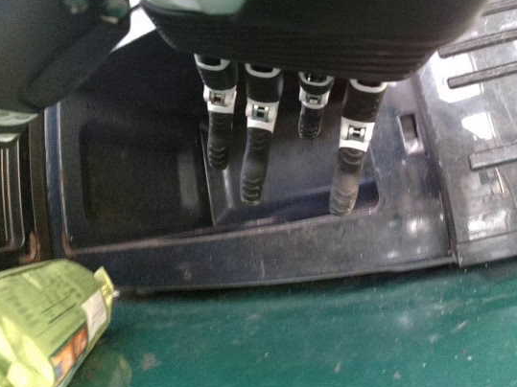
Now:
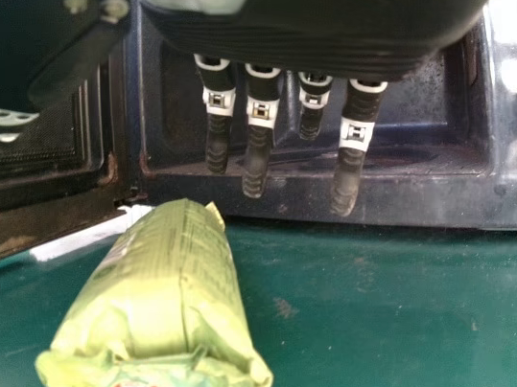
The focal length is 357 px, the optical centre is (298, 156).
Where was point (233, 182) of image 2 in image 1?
[142, 254]
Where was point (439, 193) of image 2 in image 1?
[333, 237]
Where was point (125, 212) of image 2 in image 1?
hidden
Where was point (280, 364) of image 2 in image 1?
out of view
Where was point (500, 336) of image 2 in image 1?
[362, 375]
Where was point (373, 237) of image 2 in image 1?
[280, 295]
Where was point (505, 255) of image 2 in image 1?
[411, 291]
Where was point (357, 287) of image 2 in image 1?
[233, 341]
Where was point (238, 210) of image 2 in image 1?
[149, 282]
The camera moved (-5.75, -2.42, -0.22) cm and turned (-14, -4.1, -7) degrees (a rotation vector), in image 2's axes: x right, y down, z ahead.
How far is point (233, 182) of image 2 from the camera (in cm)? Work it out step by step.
Same point in image 1: (142, 254)
Lens distortion: too large to triangulate
Depth: about 28.5 cm
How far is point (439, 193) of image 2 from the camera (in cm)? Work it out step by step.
Same point in image 1: (333, 237)
Lens distortion: too large to triangulate
Depth: about 22.2 cm
